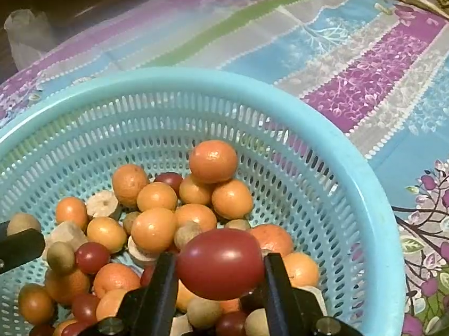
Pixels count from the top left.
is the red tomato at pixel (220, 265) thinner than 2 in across yes
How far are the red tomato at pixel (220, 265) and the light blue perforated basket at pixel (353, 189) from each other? That's roughly 5.1 in.
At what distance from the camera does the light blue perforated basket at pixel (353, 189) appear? Estimated at 7.9 in.
